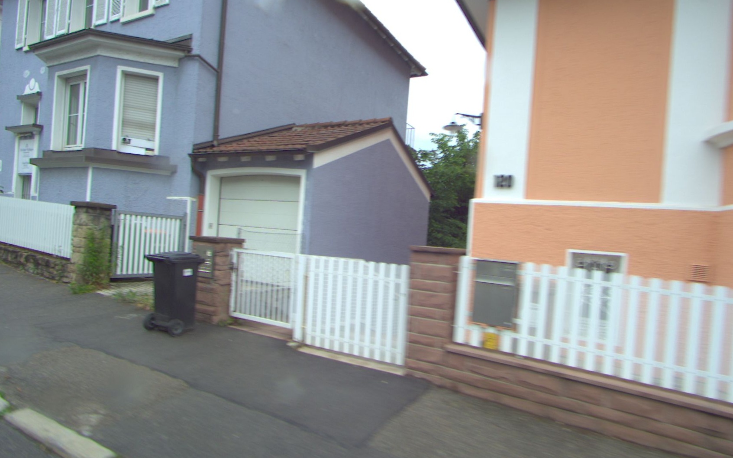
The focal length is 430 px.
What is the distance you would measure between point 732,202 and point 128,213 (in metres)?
8.73

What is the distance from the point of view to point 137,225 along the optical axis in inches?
310

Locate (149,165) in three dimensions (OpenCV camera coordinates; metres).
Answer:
(-4.45, -1.26, 8.93)

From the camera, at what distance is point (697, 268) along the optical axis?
15.1ft

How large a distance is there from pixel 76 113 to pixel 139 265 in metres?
4.96

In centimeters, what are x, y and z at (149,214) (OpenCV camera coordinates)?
(-404, -25, 806)

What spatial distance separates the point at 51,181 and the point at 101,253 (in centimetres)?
357

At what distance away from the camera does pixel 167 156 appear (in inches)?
362

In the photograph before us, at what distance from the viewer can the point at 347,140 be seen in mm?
8428

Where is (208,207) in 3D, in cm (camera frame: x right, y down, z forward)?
(-327, -43, 896)

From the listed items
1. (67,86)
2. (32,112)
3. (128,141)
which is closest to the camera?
(128,141)

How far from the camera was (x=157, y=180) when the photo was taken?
911 centimetres

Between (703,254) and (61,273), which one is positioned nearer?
(703,254)

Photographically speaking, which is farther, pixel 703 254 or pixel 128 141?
pixel 128 141

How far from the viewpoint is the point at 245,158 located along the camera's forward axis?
828cm

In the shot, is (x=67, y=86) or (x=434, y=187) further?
(x=434, y=187)

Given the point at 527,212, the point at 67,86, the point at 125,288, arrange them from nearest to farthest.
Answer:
the point at 527,212
the point at 125,288
the point at 67,86

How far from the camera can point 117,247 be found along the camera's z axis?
755 centimetres

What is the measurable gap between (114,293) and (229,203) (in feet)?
9.44

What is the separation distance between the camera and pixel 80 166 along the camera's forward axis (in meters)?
8.96

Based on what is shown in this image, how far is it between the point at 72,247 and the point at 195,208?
2.22 meters

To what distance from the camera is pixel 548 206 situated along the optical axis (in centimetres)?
543

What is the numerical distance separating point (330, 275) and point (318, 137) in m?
4.77
